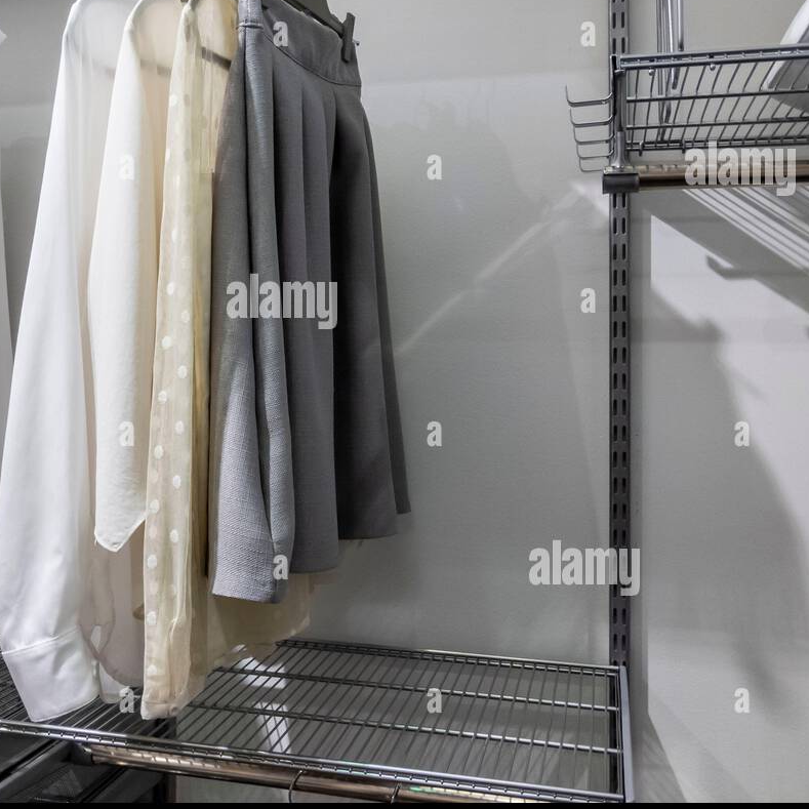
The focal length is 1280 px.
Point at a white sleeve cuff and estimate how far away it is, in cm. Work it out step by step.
Location: (54, 675)
Opposite edges: (18, 692), (91, 657)
Size in the image = √((91 − 18)² + (692 − 657)²) = 81 px
True size ≈ 7.7 cm
Distance from the camera = focal length × true size ÷ size in the image = 1280 × 7.7 ÷ 81 = 121.7 cm
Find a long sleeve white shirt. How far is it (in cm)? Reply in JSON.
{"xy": [59, 397], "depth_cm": 124.7}
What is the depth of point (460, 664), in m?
1.522
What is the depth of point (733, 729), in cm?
145.0
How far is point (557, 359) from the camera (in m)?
1.515
